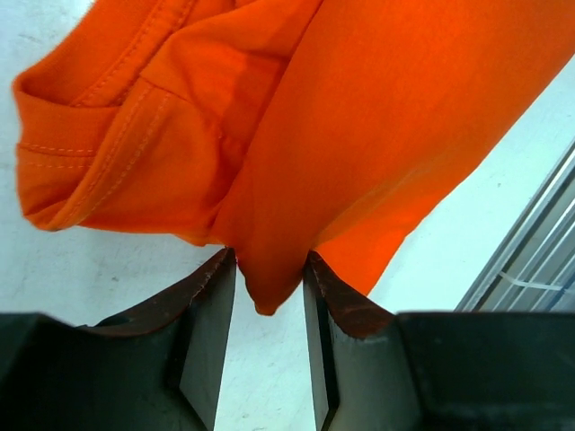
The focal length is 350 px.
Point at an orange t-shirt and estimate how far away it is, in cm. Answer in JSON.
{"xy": [272, 129], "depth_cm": 14.0}
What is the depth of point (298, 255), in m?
0.149
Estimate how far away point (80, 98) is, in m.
0.135
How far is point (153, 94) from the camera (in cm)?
13.5
